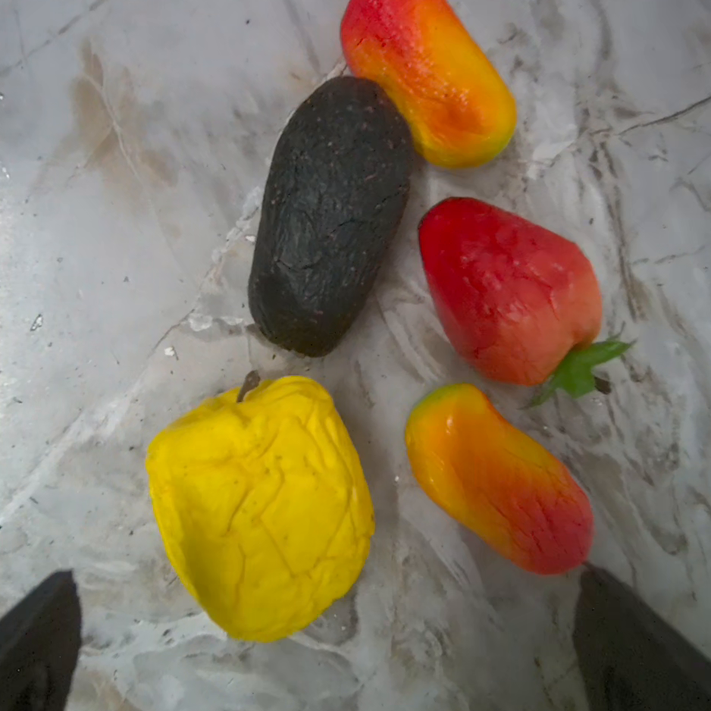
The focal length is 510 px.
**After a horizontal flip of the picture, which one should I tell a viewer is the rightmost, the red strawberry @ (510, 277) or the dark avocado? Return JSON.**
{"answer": "the dark avocado"}

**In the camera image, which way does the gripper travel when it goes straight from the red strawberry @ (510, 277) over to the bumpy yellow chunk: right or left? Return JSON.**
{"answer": "left"}

